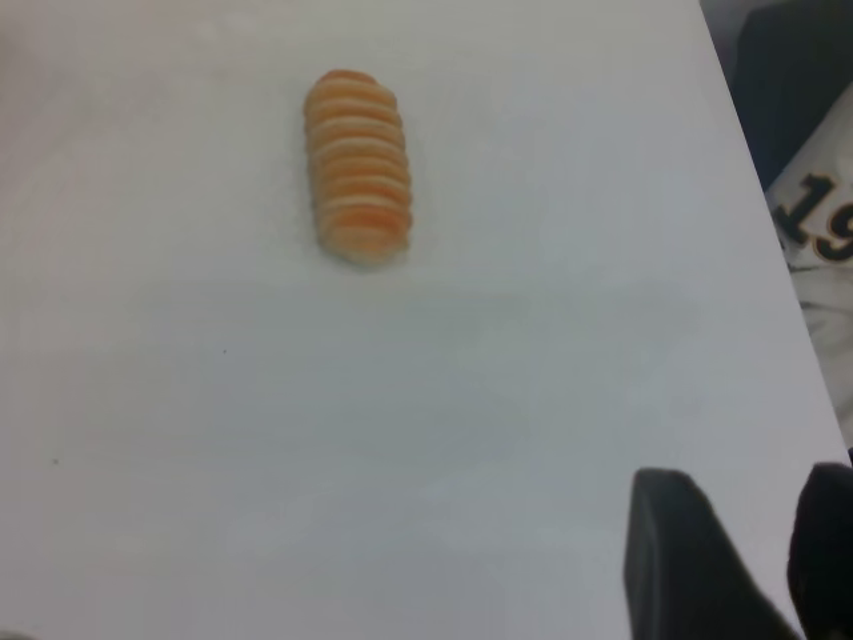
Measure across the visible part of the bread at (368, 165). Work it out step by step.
Physical size ≈ 6.4 cm
Edge pixels: (308, 173), (408, 161)
Size in pixels = √((408 − 308)² + (173 − 161)²) = 101 px
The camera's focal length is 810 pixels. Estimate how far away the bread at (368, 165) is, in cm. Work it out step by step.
Depth = focal length × physical size / size in pixels = 810 × 6.4 / 101 = 51.3 cm
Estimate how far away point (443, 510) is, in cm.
43.1
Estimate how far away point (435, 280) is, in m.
0.506
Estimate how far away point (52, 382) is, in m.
0.449
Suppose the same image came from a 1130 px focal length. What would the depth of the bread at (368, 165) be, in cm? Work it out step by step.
Depth = focal length × physical size / size in pixels = 1130 × 6.4 / 101 = 71.6 cm
